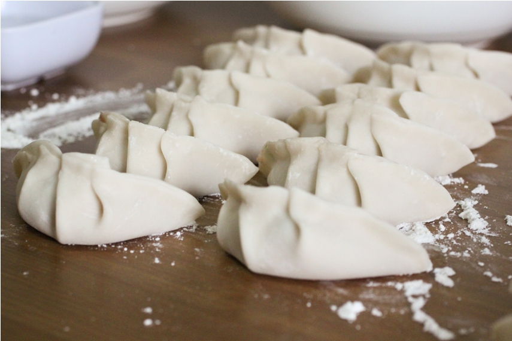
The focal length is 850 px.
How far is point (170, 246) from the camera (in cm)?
33.0
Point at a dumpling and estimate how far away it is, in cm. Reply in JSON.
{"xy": [310, 237], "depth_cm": 30.4}
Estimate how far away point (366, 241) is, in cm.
30.5
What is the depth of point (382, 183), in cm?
33.7
